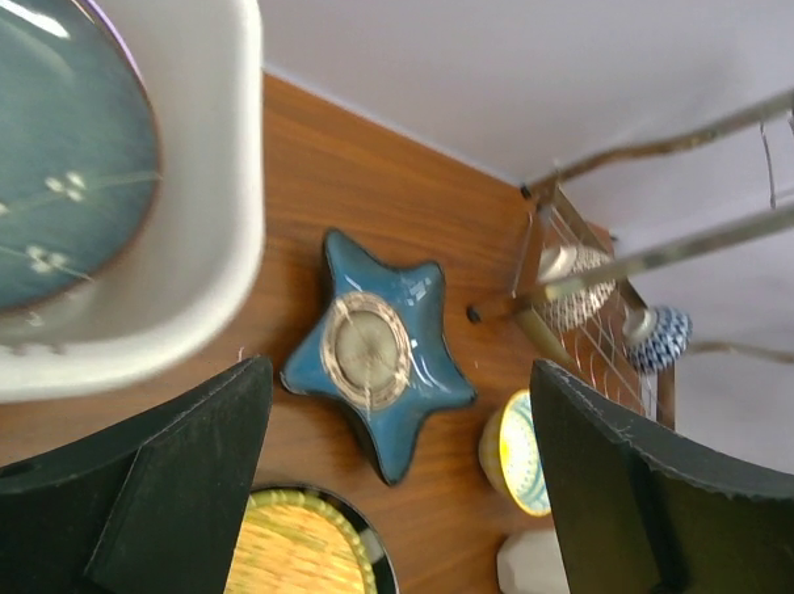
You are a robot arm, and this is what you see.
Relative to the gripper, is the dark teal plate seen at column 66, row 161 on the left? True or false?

True

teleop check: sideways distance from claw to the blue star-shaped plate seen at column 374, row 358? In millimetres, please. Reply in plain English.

The lateral shift required before the jaws line up with the blue star-shaped plate seen at column 374, row 358 is 40 mm left.

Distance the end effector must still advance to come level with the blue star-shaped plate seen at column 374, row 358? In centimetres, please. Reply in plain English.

Depth-wise, along the approach, the blue star-shaped plate seen at column 374, row 358 lies in front of the fingers by 18.2 cm.

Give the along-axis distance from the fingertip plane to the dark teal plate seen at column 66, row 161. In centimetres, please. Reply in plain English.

To be level with the dark teal plate seen at column 66, row 161, the gripper must still advance 14.5 cm.

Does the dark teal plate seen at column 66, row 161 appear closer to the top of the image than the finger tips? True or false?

True.

